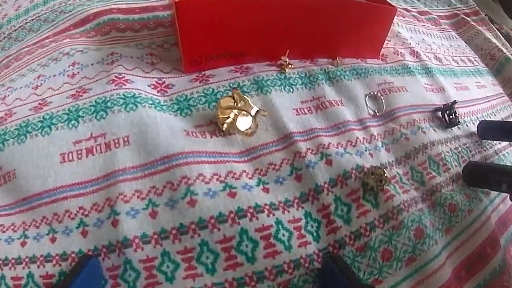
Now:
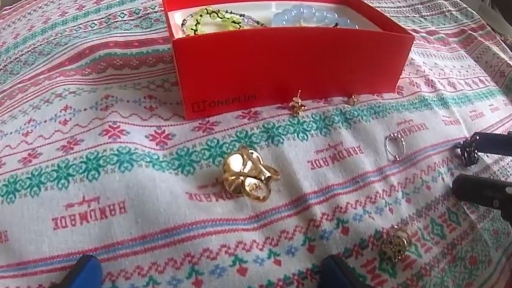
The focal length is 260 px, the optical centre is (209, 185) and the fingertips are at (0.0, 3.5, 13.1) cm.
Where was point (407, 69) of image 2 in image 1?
[393, 40]
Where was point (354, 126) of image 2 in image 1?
[337, 83]
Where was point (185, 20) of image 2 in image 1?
out of view
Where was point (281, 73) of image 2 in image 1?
[272, 36]
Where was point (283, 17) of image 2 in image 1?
out of view
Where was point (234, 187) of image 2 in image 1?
[226, 125]
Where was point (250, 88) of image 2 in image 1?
[242, 47]
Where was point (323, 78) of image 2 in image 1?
[309, 42]
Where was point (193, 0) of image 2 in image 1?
out of view
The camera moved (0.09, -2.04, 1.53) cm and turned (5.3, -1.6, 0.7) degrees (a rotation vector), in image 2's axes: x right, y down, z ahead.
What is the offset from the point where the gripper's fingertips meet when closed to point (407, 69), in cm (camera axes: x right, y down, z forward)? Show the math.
Match in image 1: (393, 40)
Lens distortion: too large to triangulate
Depth by eye: about 18.3 cm
Right of the camera: about 19.8 cm
Down from the camera: about -11.6 cm
Offset = (right, down, depth) - fingertips = (19.8, -11.6, 18.3) - (0.0, 3.5, 13.1) = (19.8, -15.1, 5.2) cm
Between the fingers? no
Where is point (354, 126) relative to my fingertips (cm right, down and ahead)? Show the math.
Match in image 1: (337, 83)
Lens distortion: too large to triangulate
Depth by eye: about 14.4 cm
Right of the camera: about 9.3 cm
Down from the camera: about -3.8 cm
Offset = (right, down, depth) - fingertips = (9.3, -3.8, 14.4) - (0.0, 3.5, 13.1) = (9.3, -7.3, 1.3) cm
Between the fingers? no
